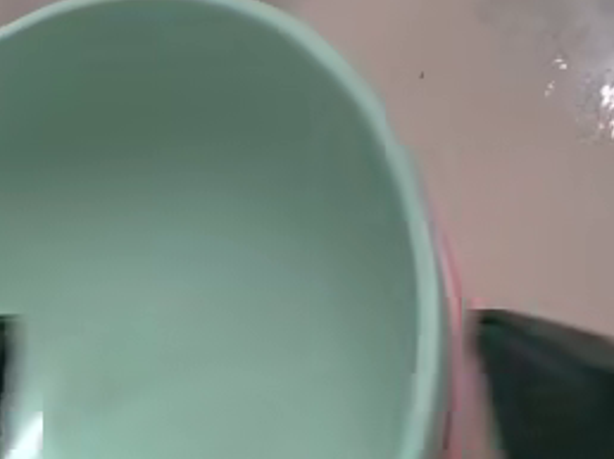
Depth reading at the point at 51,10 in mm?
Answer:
around 172 mm
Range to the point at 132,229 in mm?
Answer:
around 198 mm
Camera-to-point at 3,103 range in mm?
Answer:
around 184 mm
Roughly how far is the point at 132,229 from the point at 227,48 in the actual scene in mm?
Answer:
around 50 mm
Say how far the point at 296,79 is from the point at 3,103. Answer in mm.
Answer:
around 62 mm
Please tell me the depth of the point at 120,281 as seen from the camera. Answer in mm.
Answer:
around 200 mm
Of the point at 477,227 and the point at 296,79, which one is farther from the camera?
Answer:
the point at 477,227
